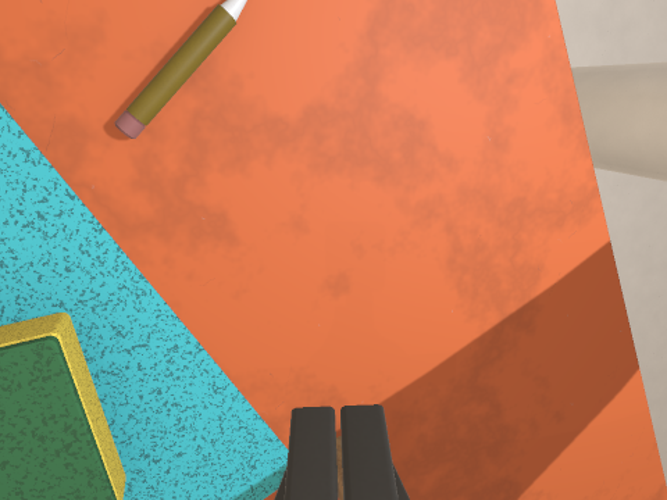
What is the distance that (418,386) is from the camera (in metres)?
0.32

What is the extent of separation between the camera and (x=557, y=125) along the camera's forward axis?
295 mm

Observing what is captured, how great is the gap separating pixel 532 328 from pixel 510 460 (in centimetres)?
10.5

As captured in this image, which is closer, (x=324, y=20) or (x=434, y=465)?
(x=324, y=20)

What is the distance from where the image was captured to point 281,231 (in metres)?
0.27

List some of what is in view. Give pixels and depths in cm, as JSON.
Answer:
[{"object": "sponge", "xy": [6, 415], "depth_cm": 22.0}, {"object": "pen", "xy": [179, 68], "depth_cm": 22.0}]

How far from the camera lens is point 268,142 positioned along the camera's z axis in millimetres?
251

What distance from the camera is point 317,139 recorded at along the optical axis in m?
0.26

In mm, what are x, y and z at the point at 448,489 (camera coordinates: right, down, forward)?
(81, 170, 357)

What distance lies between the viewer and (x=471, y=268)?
30.8cm

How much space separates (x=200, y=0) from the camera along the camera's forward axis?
0.22m

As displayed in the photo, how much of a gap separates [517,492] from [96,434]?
0.30 m

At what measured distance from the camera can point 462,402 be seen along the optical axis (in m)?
0.34

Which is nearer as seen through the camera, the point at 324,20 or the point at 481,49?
the point at 324,20

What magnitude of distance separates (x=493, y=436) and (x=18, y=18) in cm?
36.3

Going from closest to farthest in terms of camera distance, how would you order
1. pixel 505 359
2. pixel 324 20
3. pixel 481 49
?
1. pixel 324 20
2. pixel 481 49
3. pixel 505 359

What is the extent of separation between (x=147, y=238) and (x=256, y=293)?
0.06 metres

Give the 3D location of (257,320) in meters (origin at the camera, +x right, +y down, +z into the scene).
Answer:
(-0.042, 0.039, 0.277)
